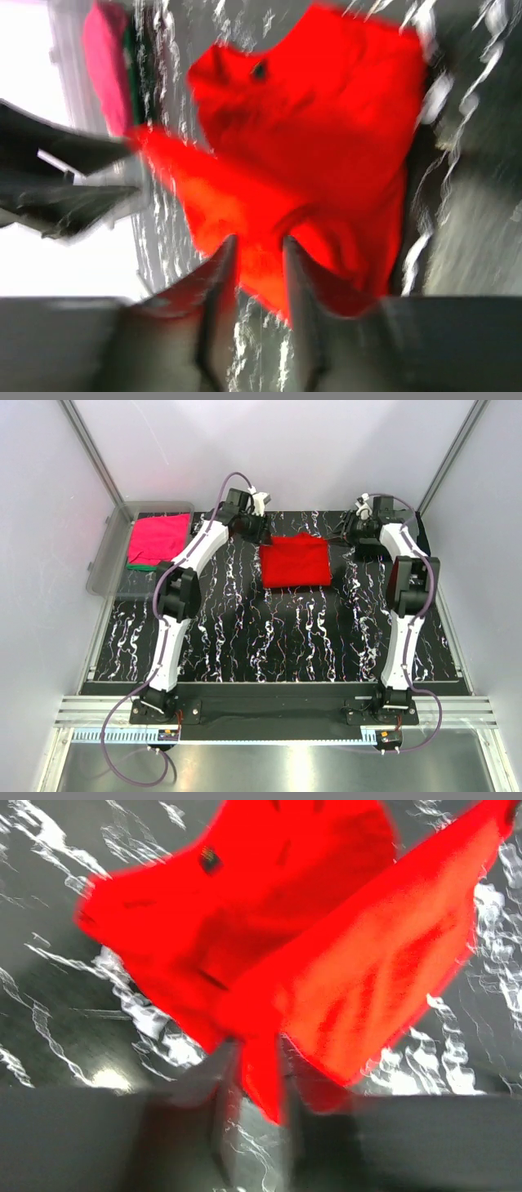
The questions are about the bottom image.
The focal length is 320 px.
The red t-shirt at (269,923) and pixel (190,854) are 7.5cm apart.
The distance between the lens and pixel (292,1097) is 9.3cm.
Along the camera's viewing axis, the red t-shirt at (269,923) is 24.1cm out.
